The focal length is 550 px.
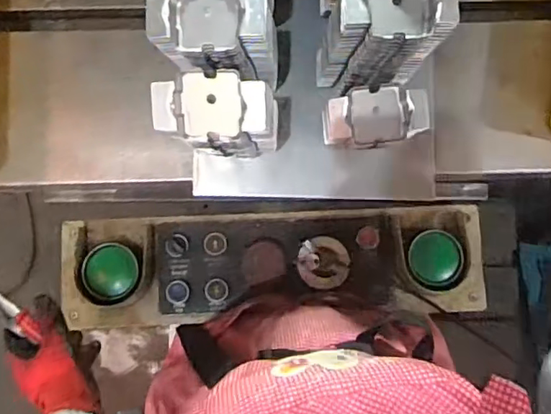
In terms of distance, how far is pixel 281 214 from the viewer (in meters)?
0.735

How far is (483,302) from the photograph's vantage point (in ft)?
2.421

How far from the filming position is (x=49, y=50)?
0.606 m

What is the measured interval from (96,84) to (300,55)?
0.228 meters

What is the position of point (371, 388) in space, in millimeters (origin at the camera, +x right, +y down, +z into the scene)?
(57, 107, 327)

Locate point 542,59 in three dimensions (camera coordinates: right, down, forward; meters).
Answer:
(0.291, -0.160, 0.602)

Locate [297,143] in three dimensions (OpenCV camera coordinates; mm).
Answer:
(24, -70, 606)

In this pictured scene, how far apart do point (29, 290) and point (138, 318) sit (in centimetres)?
103.8

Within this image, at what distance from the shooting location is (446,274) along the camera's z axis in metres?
0.719

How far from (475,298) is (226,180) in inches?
14.82

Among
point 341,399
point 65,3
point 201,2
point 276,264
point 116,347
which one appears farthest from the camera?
point 116,347

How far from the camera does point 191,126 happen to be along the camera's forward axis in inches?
17.49

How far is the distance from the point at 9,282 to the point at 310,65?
1338 mm

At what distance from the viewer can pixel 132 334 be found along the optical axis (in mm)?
1481

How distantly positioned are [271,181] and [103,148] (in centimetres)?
19.1

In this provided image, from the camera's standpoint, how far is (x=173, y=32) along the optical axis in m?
0.427

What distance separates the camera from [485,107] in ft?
2.072

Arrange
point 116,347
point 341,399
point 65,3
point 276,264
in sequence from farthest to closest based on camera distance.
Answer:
point 116,347 → point 276,264 → point 65,3 → point 341,399

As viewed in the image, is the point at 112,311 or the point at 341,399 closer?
the point at 341,399

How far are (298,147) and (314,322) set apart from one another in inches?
7.51

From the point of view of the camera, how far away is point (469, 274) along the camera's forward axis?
74.5cm

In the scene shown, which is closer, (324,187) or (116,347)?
(324,187)

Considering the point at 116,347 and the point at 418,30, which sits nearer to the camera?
the point at 418,30
